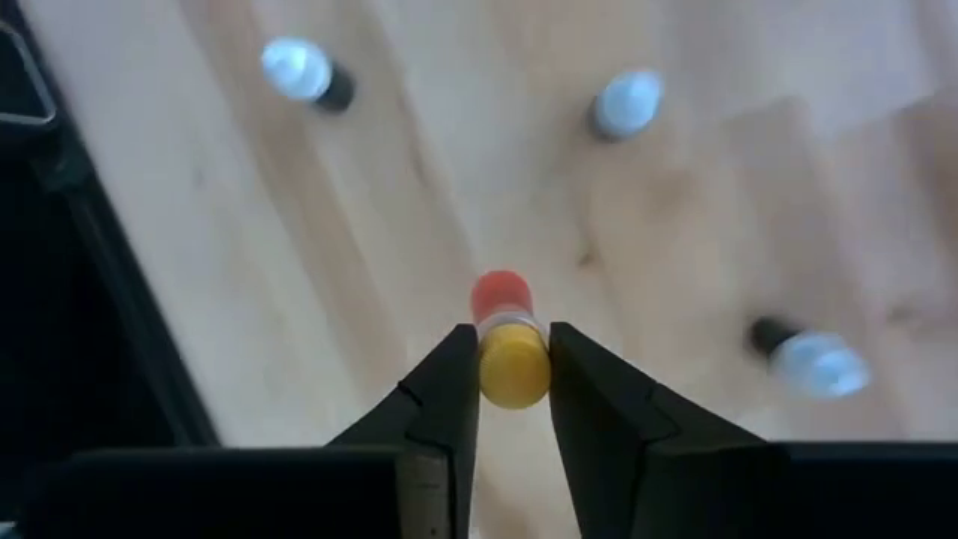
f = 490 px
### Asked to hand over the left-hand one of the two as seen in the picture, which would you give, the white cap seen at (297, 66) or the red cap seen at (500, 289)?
the white cap

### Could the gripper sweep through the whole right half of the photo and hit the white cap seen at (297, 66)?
no

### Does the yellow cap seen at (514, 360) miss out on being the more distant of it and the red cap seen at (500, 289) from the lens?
yes

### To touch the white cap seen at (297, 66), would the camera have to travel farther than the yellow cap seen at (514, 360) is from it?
yes

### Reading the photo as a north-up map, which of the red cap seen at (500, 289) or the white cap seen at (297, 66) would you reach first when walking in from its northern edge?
the white cap

